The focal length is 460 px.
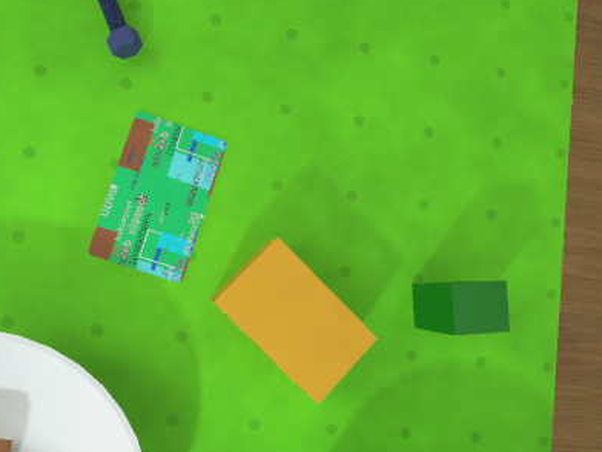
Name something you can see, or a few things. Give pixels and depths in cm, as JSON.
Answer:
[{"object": "block", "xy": [295, 319], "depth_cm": 23.4}, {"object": "card", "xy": [157, 197], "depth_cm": 25.3}, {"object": "bolt", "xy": [112, 14], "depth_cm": 24.8}]

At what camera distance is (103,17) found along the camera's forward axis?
259 millimetres

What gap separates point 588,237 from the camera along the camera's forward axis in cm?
134.9

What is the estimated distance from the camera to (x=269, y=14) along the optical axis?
285 mm

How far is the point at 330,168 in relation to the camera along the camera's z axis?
0.283m

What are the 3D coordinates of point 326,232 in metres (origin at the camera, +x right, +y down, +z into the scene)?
(0.014, 0.005, 0.277)

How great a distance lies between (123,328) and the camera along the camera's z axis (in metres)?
0.240

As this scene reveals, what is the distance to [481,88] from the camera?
0.316 meters

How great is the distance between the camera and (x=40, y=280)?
0.761 feet

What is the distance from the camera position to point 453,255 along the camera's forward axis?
29.6cm
